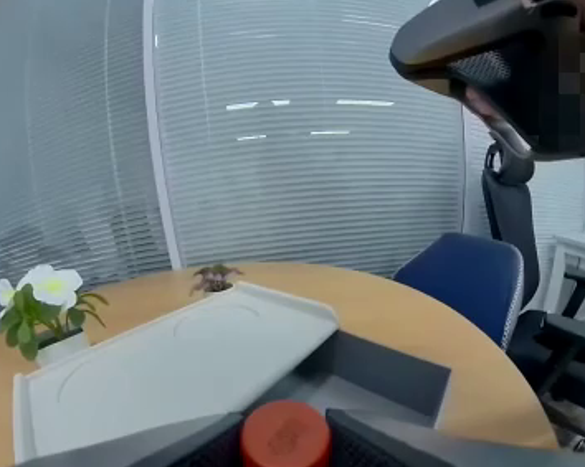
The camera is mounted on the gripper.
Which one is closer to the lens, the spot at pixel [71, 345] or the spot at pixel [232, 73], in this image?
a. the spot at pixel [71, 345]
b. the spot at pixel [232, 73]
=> a. the spot at pixel [71, 345]
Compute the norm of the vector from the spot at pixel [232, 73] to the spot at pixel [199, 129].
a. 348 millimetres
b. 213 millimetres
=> b. 213 millimetres
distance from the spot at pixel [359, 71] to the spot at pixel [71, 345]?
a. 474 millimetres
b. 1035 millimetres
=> b. 1035 millimetres
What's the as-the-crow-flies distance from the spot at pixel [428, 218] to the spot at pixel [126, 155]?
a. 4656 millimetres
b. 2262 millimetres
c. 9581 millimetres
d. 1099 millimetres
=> d. 1099 millimetres
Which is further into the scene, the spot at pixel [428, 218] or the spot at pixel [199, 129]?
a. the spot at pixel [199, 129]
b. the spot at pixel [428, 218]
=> b. the spot at pixel [428, 218]
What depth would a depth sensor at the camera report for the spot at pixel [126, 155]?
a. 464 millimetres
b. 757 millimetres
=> b. 757 millimetres
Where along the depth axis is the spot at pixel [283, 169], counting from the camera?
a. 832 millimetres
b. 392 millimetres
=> a. 832 millimetres
